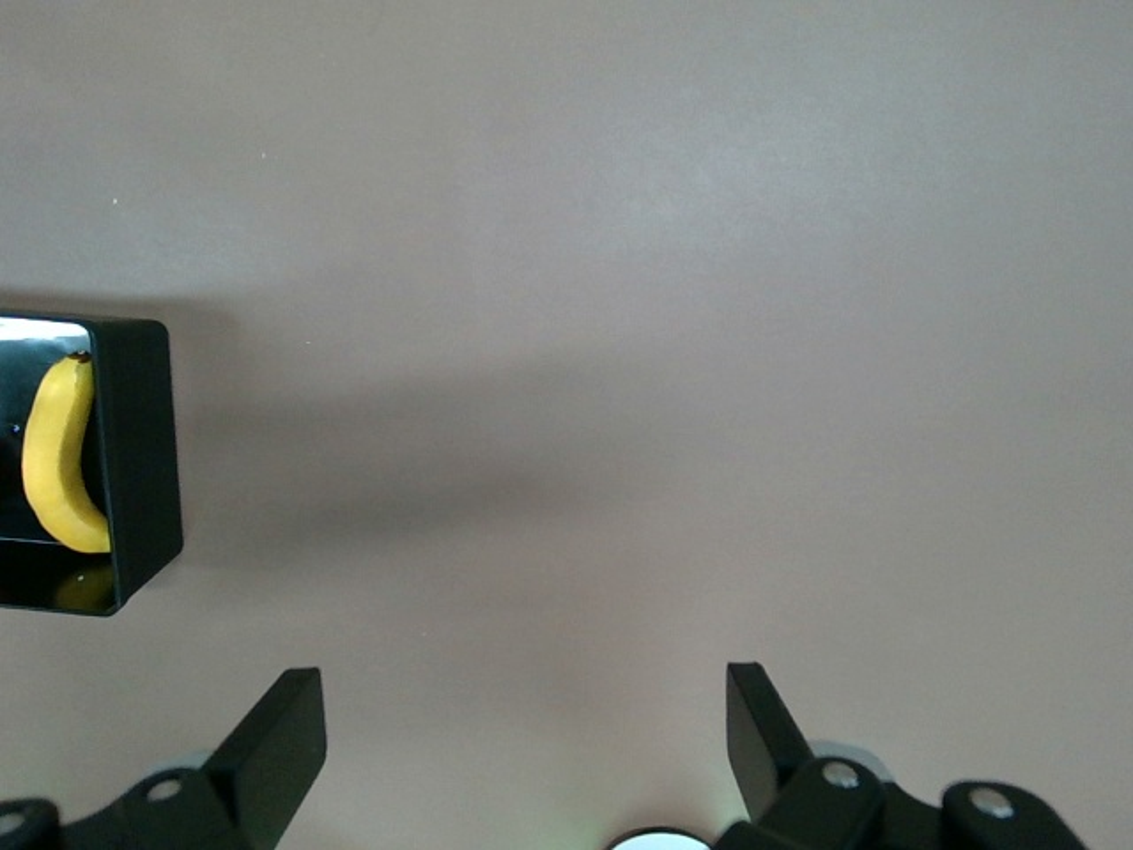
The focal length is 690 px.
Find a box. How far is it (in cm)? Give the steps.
Position in the image: (131, 441)
Edge pixels: (91, 317), (91, 613)
Apparent size = 613 - 317 = 296 px
Actual size: about 24.4 cm
Distance from the camera = focal length * actual size / apparent size = 690 * 24.4 / 296 = 56.9 cm
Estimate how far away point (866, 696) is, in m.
0.643
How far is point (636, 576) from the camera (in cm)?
62.9
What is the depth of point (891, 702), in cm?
64.2
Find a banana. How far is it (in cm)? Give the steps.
Position in the image: (57, 494)
Edge pixels: (52, 368), (69, 547)
Apparent size = sqrt((69 - 52)^2 + (547 - 368)^2) = 180 px
Actual size: about 15.2 cm
Distance from the camera = focal length * actual size / apparent size = 690 * 15.2 / 180 = 58.3 cm
